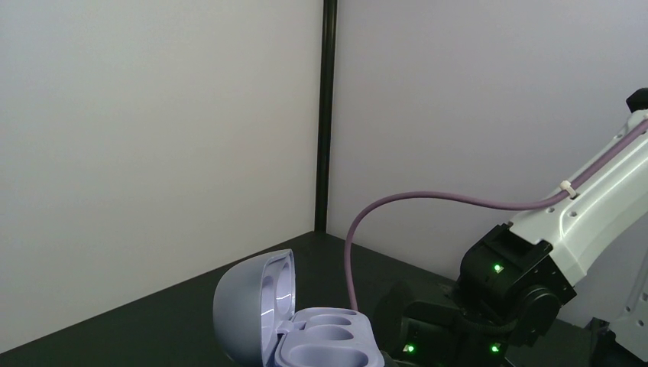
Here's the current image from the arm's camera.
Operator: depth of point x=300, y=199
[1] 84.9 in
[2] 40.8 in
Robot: 2
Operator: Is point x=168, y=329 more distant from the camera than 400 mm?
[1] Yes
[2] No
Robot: 1
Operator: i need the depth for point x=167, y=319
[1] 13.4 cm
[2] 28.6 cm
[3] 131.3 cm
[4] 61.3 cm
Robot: 4
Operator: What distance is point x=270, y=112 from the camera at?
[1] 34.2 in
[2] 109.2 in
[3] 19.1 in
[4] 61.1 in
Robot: 1
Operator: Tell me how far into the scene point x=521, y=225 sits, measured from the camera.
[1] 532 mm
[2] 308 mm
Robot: 2
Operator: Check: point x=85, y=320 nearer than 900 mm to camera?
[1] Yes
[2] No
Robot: 1
